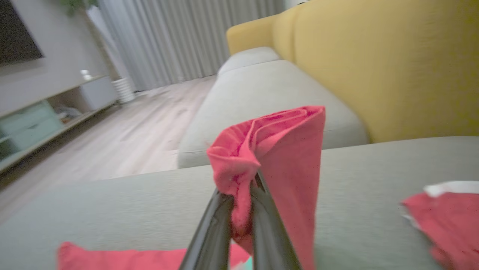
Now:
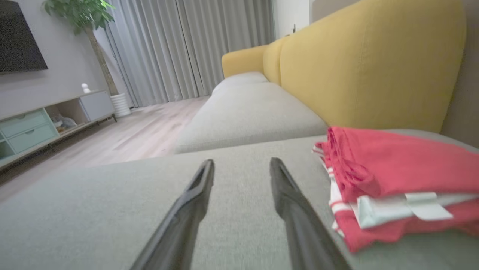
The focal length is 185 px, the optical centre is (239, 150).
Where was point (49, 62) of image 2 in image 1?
[45, 49]
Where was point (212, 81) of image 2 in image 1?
[218, 59]
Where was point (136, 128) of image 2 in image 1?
[141, 115]
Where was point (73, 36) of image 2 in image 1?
[67, 18]
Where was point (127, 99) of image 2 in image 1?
[130, 83]
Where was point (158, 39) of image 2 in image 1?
[157, 15]
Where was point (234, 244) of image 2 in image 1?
out of view
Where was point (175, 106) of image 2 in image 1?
[180, 88]
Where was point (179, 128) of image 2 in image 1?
[185, 115]
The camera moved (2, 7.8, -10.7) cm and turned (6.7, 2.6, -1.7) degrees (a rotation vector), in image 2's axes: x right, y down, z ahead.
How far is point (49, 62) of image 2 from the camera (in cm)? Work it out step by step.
Match in image 1: (45, 49)
Lens distortion: too large to triangulate
Depth by eye: about 218.6 cm
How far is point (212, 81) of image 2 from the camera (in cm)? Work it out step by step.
Match in image 1: (218, 59)
Lens distortion: small
Without the rotation = (218, 59) rotated by (-6.7, -2.6, 1.7) degrees = (213, 83)
Parallax in y = 83 - 81 = 2 px, too small to triangulate
Depth by eye: about 360.9 cm
